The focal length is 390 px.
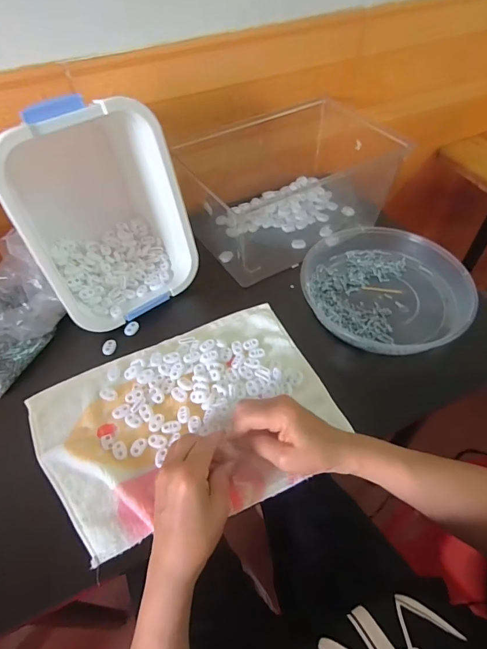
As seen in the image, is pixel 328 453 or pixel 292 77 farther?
pixel 292 77

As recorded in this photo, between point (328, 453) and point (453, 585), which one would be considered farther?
point (453, 585)

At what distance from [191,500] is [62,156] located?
47.9 cm

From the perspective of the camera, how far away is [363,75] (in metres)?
0.695

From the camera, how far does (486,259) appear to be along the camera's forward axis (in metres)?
1.718

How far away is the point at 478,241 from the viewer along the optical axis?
110.0 centimetres

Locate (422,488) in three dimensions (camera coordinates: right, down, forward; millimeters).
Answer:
(174, 160, 371)

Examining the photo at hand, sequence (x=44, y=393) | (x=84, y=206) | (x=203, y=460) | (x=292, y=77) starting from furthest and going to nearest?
(x=292, y=77) > (x=84, y=206) > (x=44, y=393) > (x=203, y=460)

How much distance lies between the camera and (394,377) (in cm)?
58.9

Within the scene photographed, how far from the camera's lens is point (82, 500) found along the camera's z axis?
0.401 meters

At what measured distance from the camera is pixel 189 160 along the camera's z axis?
625 millimetres

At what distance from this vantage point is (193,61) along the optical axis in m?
0.569

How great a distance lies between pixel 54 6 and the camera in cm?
87.6

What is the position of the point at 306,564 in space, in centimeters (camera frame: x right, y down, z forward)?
(9.1, 34.9, 55.2)

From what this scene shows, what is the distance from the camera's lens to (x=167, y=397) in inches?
18.71

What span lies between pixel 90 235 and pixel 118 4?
60.6cm

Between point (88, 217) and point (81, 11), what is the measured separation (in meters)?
0.601

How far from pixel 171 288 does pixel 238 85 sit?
1.102 feet

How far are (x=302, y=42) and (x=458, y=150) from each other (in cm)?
46.0

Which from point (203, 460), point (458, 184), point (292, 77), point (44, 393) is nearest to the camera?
point (203, 460)

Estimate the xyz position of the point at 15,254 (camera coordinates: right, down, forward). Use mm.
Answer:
(-290, -87, 501)

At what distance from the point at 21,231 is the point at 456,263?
57.1cm

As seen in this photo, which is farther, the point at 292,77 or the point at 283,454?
the point at 292,77
